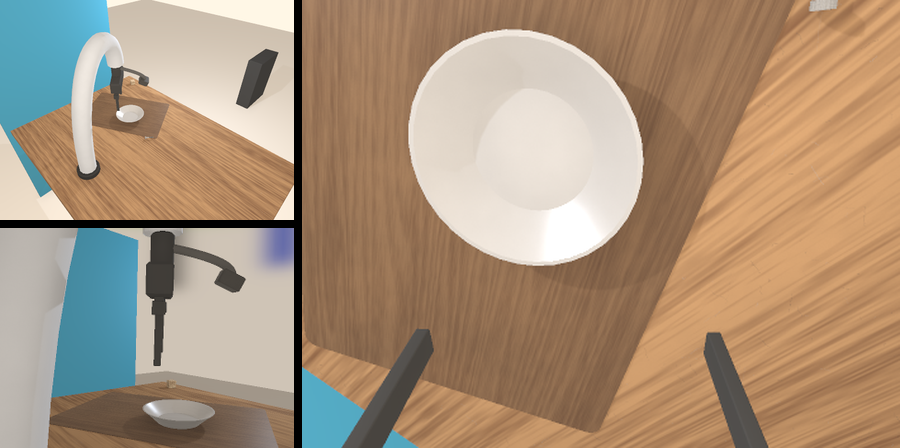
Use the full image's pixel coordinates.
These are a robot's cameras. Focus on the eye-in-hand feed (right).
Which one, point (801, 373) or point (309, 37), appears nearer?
point (309, 37)

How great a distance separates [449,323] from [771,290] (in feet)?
0.824

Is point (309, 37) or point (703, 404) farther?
point (703, 404)

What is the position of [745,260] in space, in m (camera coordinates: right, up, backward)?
(0.098, -0.025, -0.274)

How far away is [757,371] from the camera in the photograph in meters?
0.313

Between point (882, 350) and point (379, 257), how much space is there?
1.250 feet

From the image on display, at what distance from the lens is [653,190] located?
26.0cm

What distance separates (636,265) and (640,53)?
13.7 cm

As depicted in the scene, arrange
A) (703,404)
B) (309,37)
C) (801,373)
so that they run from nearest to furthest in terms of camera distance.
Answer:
(309,37) → (801,373) → (703,404)

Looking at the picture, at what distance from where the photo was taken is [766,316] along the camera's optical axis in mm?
291

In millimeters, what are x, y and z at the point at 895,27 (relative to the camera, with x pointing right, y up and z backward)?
(150, 100, -208)

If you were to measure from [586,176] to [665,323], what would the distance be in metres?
0.130

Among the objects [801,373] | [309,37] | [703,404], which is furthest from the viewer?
[703,404]

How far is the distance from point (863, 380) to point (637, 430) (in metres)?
0.186

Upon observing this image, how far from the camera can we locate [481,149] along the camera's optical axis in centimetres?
25.8

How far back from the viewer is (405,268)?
311mm

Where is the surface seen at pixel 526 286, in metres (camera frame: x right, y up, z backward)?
(-0.056, -0.048, -0.304)

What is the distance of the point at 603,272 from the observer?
29.1 cm

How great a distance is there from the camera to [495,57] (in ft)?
0.723

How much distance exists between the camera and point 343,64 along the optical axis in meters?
0.249

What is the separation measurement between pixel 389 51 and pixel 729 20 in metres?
0.198

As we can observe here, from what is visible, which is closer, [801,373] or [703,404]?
[801,373]

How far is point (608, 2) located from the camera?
0.218 m
